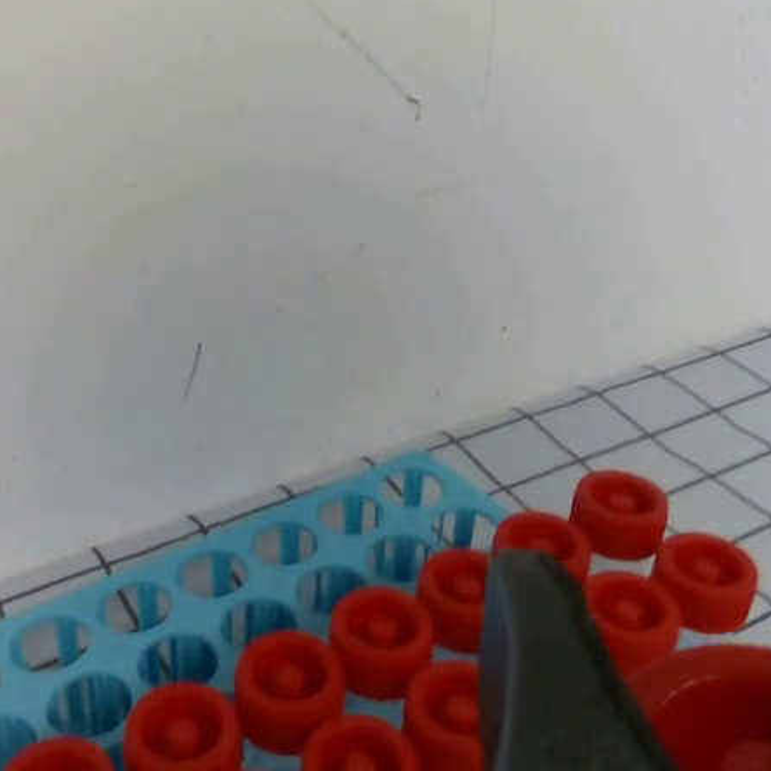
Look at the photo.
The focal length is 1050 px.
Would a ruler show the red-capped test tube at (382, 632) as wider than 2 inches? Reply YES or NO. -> NO
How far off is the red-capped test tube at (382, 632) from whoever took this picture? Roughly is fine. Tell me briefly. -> 12 inches, roughly.
